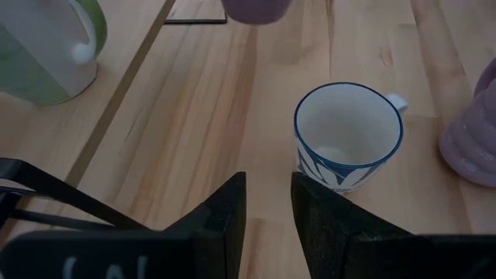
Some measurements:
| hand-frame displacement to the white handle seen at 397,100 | Right 12.3 cm, up 1.4 cm, forward 12.8 cm. |
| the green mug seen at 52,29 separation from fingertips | 16.6 cm. |
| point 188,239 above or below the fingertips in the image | Below. |
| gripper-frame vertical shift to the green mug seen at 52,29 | Up 6.8 cm. |
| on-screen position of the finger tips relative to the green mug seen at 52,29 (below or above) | Below. |
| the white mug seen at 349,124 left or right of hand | Right. |
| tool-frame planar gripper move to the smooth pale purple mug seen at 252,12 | Left 0.9 cm, up 8.6 cm. |
